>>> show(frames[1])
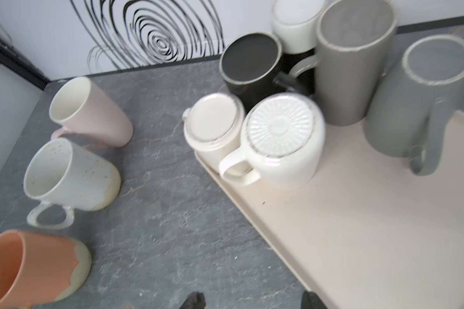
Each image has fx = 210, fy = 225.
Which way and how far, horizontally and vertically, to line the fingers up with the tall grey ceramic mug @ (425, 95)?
Jog 15.6 centimetres to the right and 7.0 centimetres up.
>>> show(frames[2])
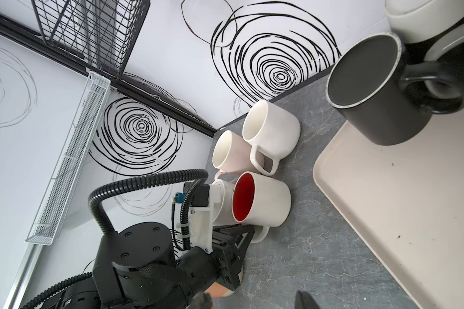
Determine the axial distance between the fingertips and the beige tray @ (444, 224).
About 10.2 centimetres along the axis.
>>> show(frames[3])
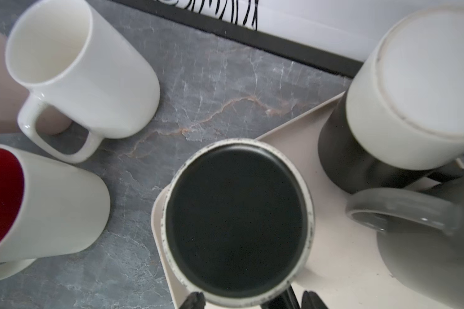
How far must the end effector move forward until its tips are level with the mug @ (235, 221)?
Close to 2.4 centimetres.
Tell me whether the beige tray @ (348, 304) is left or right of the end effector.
Right.
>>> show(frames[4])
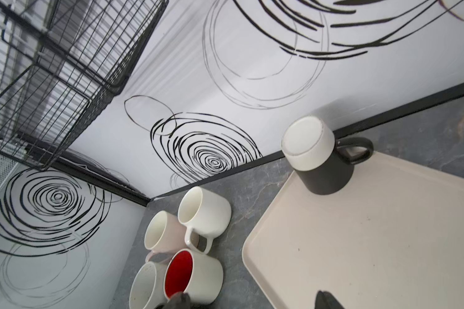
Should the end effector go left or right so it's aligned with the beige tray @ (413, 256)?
Looks like right.
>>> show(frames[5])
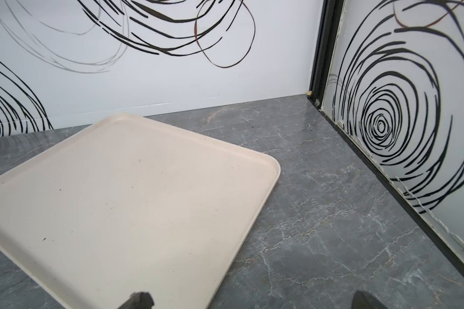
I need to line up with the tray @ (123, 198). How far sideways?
It comes to 17.7 centimetres to the left.
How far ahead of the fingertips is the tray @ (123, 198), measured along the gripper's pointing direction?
Still 19.1 centimetres.
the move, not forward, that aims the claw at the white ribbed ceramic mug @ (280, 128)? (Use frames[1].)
Correction is 3.3 centimetres to the right and 3.7 centimetres up.
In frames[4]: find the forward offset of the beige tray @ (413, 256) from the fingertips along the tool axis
I'd say 11.9 centimetres.
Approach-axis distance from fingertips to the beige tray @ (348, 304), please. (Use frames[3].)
5.0 centimetres ahead.
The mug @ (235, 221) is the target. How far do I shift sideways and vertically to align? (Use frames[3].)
0.7 centimetres to the left and 2.4 centimetres up, then it's aligned.
